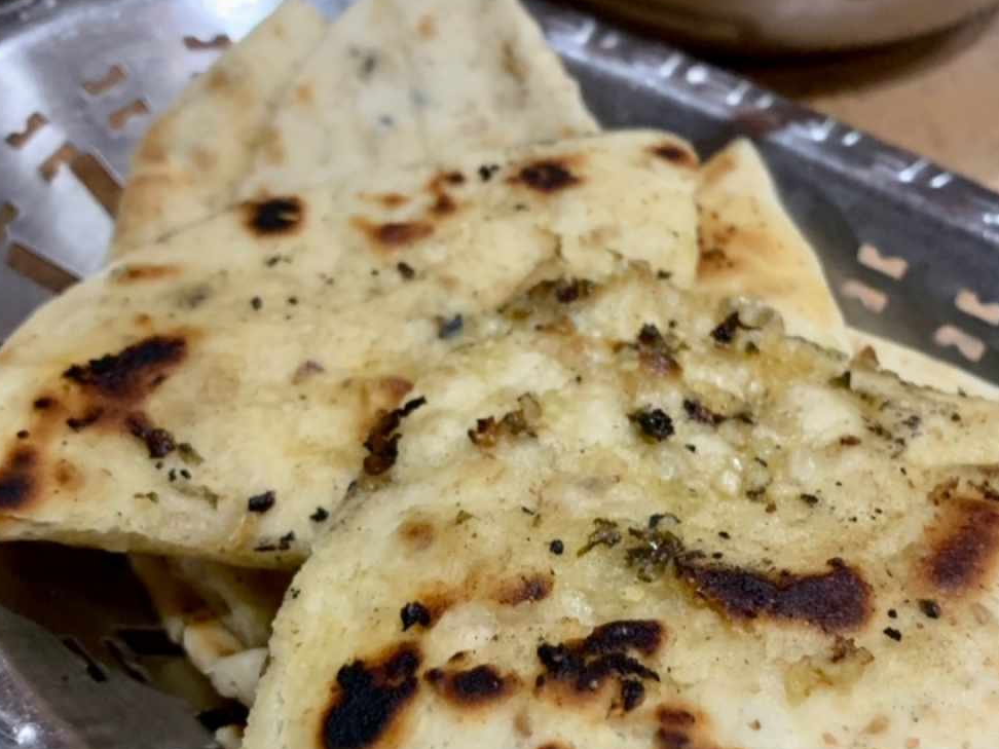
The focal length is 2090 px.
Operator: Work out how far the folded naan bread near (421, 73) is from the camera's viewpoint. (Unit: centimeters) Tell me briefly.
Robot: The camera sees the folded naan bread near (421, 73) at a depth of 44.6 centimeters.
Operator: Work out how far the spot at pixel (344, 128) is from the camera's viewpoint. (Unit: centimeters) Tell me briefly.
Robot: The camera sees the spot at pixel (344, 128) at a depth of 43.7 centimeters.
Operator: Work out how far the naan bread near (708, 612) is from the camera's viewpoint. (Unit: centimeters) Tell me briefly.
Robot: The camera sees the naan bread near (708, 612) at a depth of 31.7 centimeters.
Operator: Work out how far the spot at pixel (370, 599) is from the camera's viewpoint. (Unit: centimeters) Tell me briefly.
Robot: The camera sees the spot at pixel (370, 599) at a depth of 32.4 centimeters.
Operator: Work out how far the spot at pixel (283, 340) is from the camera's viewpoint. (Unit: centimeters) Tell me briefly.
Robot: The camera sees the spot at pixel (283, 340) at a depth of 36.8 centimeters.
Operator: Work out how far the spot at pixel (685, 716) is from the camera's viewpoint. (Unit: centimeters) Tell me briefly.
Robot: The camera sees the spot at pixel (685, 716) at a depth of 30.5 centimeters.
